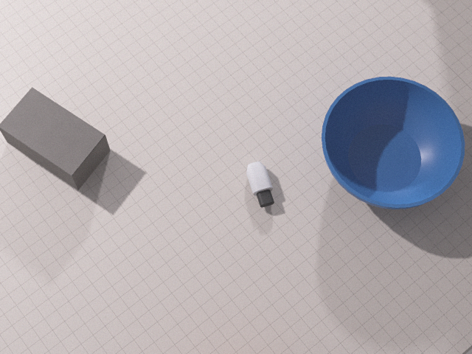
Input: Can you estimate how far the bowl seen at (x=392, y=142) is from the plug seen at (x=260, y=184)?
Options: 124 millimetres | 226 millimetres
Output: 124 millimetres
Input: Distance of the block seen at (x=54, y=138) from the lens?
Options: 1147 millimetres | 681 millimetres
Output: 681 millimetres
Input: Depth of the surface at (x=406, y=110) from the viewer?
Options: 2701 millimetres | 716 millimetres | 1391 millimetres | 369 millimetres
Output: 716 millimetres
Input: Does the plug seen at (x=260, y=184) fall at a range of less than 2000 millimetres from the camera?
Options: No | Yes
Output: Yes
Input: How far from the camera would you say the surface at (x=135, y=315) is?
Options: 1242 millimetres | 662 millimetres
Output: 662 millimetres
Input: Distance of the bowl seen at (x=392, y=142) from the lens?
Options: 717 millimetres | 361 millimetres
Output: 717 millimetres
